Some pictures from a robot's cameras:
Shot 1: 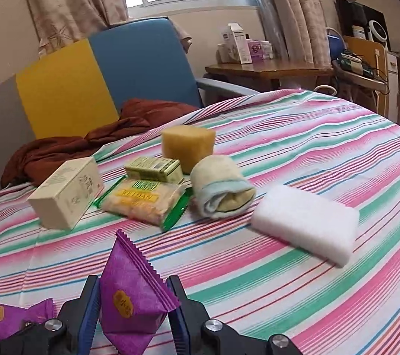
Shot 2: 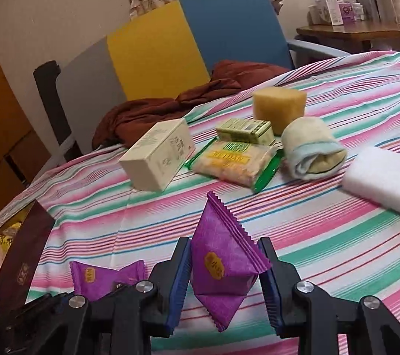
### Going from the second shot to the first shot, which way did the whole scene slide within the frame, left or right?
left

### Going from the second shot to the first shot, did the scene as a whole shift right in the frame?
no

